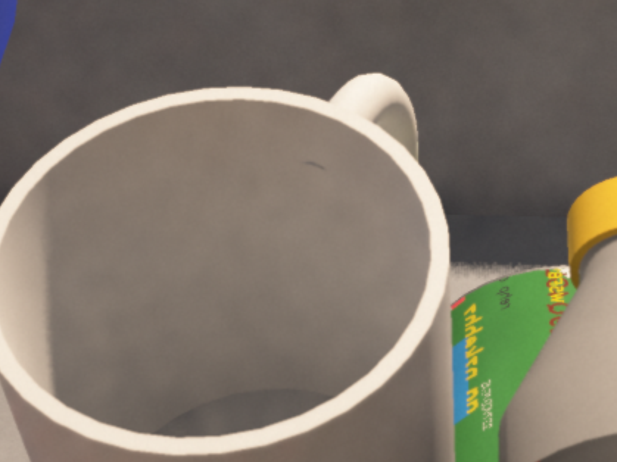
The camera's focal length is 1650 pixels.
The photo places the mug seen at (227,330) at a depth of 35.7 centimeters.
The spot at (149,393) sits 36.0 centimeters from the camera.
Taking depth into account, the mug seen at (227,330) and the spot at (267,371) are 1.8 centimeters apart.
The spot at (463,166) has a depth from the camera of 51.7 centimeters.
From the viewpoint of this photo, the spot at (293,381) is 37.2 centimeters away.
The distance between the lens and the spot at (307,109) is 30.2 centimeters.
The vector from the spot at (457,141) to the spot at (149,393) has a length of 18.2 centimeters.
